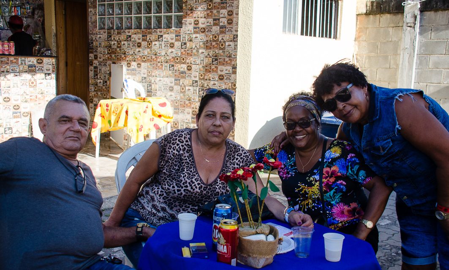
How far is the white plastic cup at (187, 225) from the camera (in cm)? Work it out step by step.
Edge pixels: (187, 212), (187, 240)
Physical size ≈ 14.3 cm
Size in pixels = 240 − 212 = 28 px
Focal length ≈ 420 px
Depth = focal length × physical size ÷ size in pixels = 420 × 14.3 ÷ 28 = 214.5 cm
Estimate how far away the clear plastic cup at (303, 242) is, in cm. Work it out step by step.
Edge pixels: (302, 226), (302, 257)
Physical size ≈ 15.2 cm
Size in pixels = 257 − 226 = 31 px
Depth = focal length × physical size ÷ size in pixels = 420 × 15.2 ÷ 31 = 205.9 cm
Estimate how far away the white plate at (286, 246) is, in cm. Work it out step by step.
Edge pixels: (284, 236), (284, 253)
Physical size ≈ 8.6 cm
Size in pixels = 253 − 236 = 17 px
Depth = focal length × physical size ÷ size in pixels = 420 × 8.6 ÷ 17 = 212.5 cm
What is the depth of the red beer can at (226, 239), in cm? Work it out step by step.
Edge pixels: (229, 219), (226, 263)
Physical size ≈ 19.6 cm
Size in pixels = √((229 − 226)² + (263 − 219)²) = 44 px
Depth = focal length × physical size ÷ size in pixels = 420 × 19.6 ÷ 44 = 187.1 cm
